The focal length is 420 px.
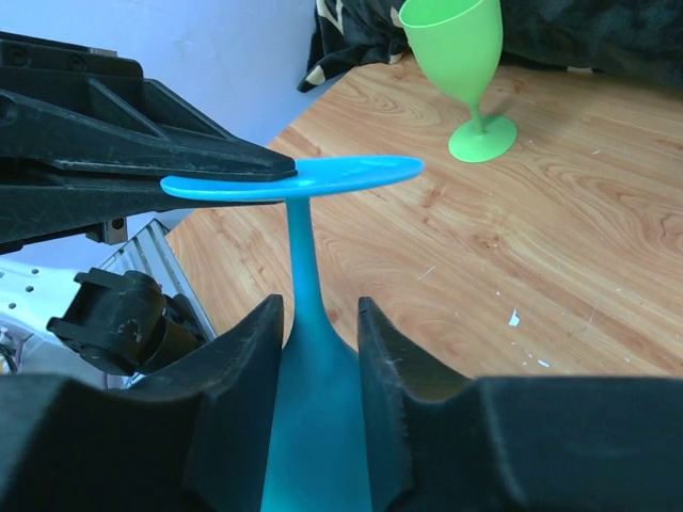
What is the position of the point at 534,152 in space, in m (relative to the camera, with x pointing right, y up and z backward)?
(0.203, 0.105, -0.428)

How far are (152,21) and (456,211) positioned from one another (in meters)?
0.474

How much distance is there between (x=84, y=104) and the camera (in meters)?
0.144

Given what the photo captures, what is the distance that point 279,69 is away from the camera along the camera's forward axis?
2.230 ft

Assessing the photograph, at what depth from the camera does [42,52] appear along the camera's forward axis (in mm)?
134

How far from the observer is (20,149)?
4.40 inches

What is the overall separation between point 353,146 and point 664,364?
0.413 m

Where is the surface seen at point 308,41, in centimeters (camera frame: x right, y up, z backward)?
(-4.9, 35.2, -68.4)

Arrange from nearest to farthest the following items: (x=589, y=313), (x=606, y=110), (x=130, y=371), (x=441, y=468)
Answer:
(x=441, y=468), (x=589, y=313), (x=130, y=371), (x=606, y=110)

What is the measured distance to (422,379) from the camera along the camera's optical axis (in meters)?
0.076

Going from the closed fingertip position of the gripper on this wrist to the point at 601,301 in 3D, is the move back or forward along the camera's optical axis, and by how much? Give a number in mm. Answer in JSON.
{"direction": "forward", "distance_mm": 171}

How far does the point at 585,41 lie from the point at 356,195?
0.273m

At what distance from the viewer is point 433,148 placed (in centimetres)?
49.6

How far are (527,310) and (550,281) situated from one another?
33 millimetres

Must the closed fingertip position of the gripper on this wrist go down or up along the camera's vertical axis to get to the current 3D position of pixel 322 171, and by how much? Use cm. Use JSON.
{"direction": "up", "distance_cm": 4.3}

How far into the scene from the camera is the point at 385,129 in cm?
55.6

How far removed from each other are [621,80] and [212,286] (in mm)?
520

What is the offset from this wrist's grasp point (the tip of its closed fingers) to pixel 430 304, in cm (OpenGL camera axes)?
(9.1, -2.8, -23.4)

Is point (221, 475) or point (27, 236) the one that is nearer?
point (221, 475)

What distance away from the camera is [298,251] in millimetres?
126

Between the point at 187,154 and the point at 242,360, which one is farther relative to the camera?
the point at 187,154

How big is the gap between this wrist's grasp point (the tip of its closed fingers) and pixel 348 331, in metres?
0.265

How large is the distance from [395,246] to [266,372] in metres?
0.347

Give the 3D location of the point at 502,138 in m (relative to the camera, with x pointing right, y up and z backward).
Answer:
(0.180, 0.127, -0.455)

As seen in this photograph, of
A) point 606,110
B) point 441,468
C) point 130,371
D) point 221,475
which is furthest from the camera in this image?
point 606,110

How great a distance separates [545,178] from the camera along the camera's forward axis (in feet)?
1.327

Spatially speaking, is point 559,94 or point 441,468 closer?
point 441,468
